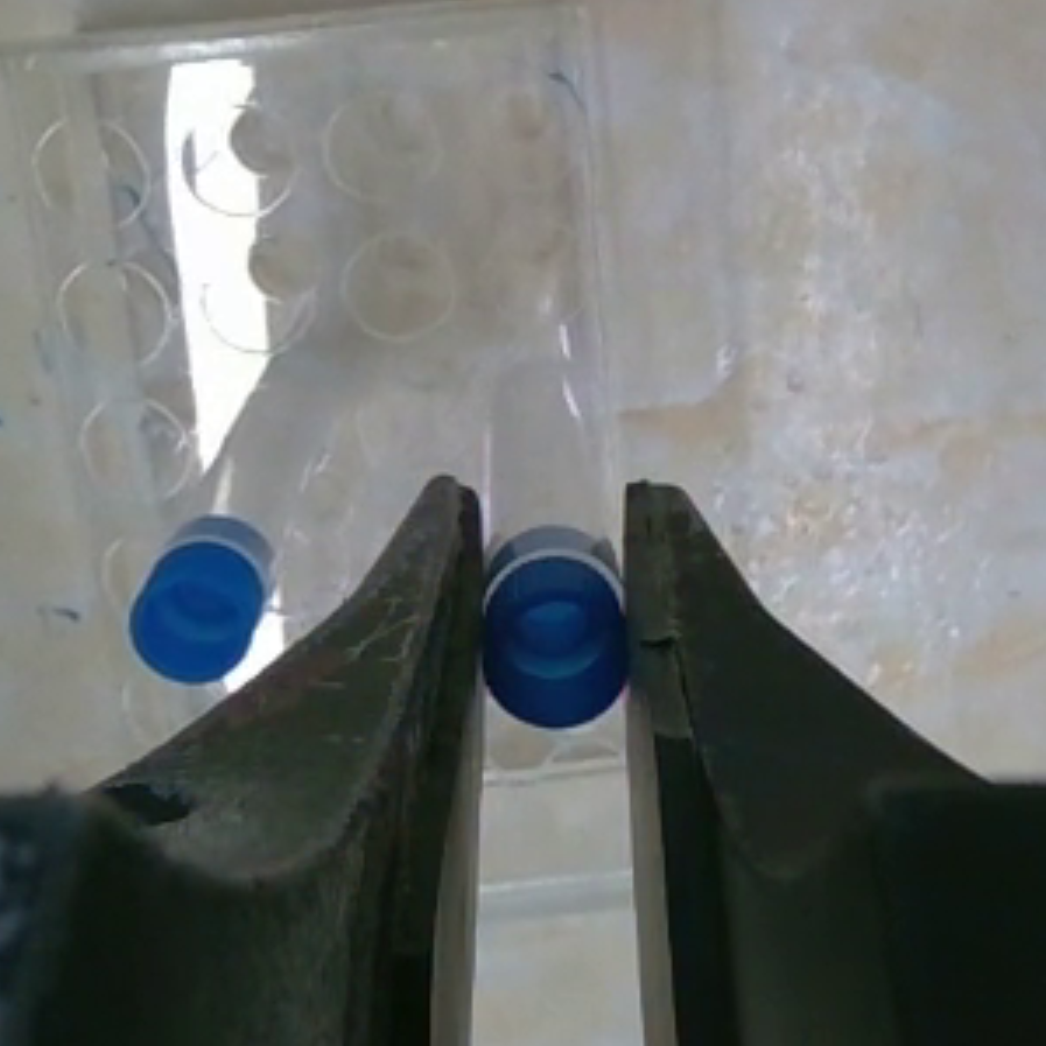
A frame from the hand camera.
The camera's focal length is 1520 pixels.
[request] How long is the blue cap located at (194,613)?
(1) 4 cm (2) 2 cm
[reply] (2)
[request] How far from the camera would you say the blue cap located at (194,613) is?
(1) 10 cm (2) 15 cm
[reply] (2)
